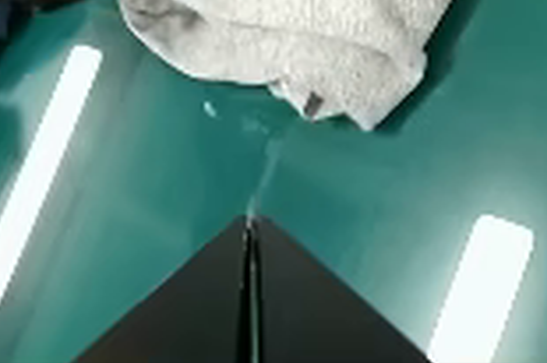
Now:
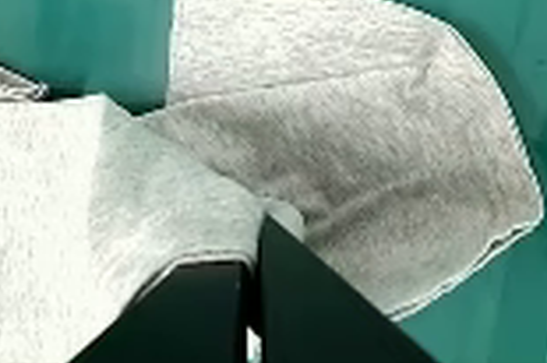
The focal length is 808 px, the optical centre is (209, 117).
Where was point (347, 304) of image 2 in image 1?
on the gripper
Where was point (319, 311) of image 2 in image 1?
on the gripper
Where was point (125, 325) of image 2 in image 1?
on the gripper
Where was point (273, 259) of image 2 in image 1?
on the gripper
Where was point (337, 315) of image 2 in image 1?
on the gripper
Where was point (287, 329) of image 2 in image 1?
on the gripper
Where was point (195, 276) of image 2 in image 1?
on the gripper
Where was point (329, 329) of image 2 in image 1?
on the gripper
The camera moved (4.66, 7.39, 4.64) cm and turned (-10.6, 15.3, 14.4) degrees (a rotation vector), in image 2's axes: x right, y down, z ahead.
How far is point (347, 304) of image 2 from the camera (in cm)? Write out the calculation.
Match in image 1: it moves with the camera, so can't triangulate
Depth: about 12.1 cm
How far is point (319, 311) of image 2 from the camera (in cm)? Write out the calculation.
Match in image 1: it moves with the camera, so can't triangulate
Depth: about 11.9 cm
